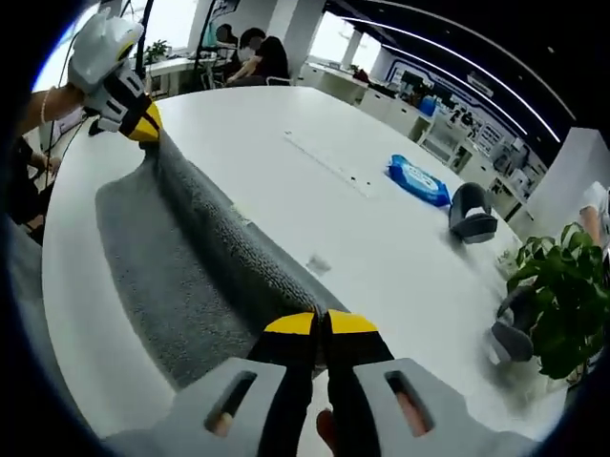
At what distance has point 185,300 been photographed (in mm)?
155

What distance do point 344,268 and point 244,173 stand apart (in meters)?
0.211

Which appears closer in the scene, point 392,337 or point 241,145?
point 392,337

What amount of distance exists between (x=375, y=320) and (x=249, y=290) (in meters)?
0.144

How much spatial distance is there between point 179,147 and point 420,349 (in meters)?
0.503

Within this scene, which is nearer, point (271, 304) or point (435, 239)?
point (271, 304)

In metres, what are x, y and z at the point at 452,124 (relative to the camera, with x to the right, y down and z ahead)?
(1.808, -1.275, 1.739)

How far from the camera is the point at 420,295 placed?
234 millimetres

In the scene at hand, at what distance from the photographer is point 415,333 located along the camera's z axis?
0.640 ft

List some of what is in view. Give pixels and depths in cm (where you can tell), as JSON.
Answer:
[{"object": "potted plant", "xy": [562, 295]}, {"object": "flat white strip", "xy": [333, 162], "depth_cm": 39.5}, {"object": "blue packet", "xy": [419, 181], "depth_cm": 40.9}, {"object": "desk", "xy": [228, 123], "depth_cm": 41.4}]

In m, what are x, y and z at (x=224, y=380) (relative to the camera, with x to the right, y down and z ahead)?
(-0.027, 0.051, 0.049)

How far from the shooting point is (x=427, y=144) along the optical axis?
1.964 meters

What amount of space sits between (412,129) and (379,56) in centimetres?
447.1

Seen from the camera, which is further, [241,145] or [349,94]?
[349,94]

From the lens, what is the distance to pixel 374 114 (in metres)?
2.237

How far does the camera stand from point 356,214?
308 millimetres

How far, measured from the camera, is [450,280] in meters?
0.265

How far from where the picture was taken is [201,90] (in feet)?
5.194
